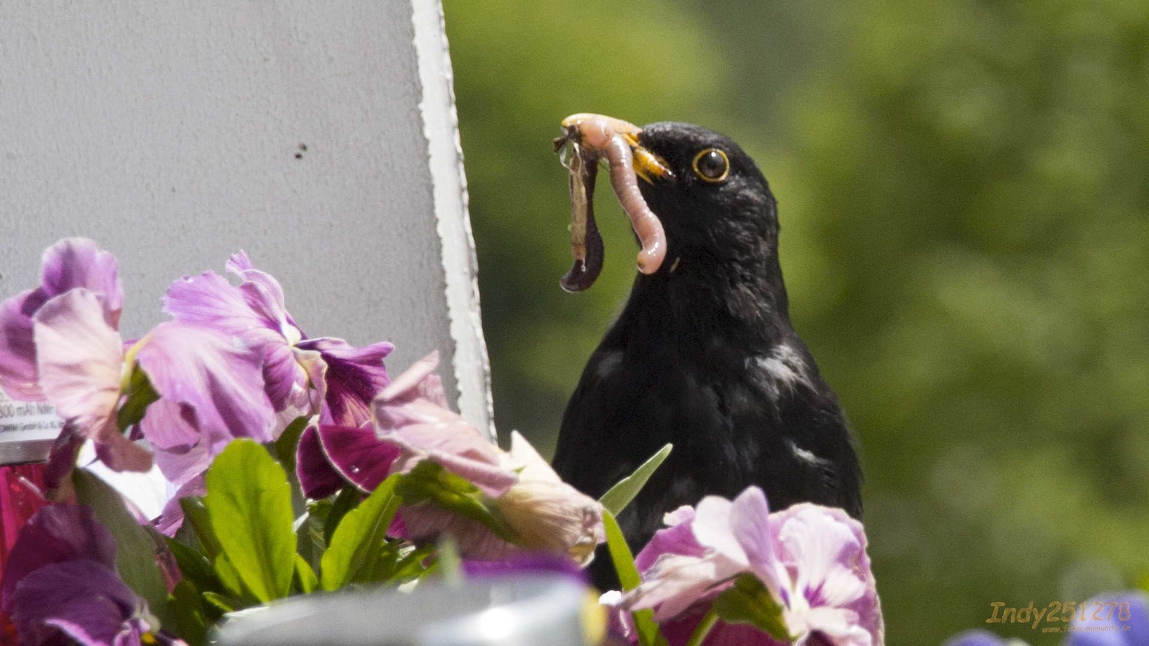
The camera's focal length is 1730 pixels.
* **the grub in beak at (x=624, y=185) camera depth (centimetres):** 43.9
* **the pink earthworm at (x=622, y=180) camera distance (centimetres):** 44.1
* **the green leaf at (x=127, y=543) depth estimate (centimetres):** 30.2
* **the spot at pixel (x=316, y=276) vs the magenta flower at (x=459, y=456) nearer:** magenta flower at (x=459, y=456)
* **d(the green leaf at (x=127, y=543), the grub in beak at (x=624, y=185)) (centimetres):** 18.0
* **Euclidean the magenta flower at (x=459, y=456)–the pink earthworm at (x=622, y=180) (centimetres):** 16.0
